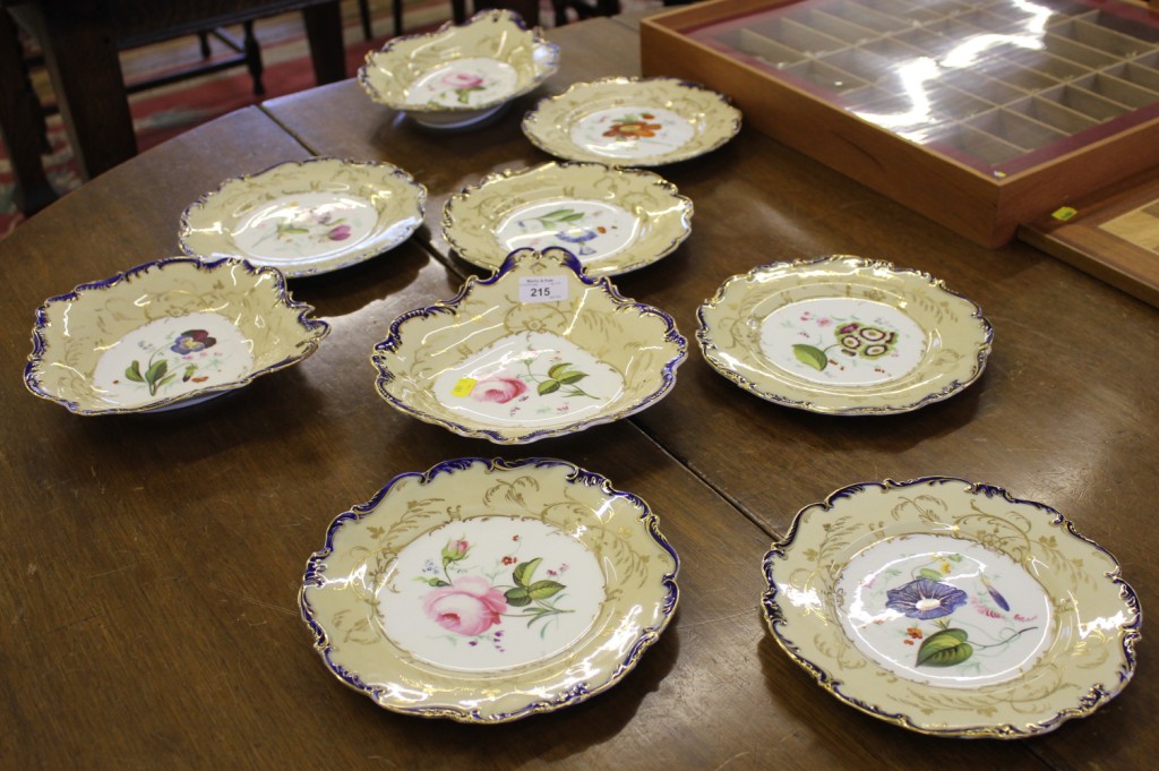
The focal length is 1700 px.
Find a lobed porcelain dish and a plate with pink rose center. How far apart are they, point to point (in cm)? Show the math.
Lobed porcelain dish: at (951, 609), depth ≈ 103.4 cm
Plate with pink rose center: at (488, 590), depth ≈ 107.4 cm
Gap across the image ≈ 28.3 cm
Depth gap = 107.4 - 103.4 = 4.0 cm
Distance = √(gap across the image² + depth gap²) = √(28.3² + 4.0²) = 28.6 cm
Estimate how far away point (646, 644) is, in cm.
100.7
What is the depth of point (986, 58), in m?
1.60
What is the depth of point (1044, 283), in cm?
133.3
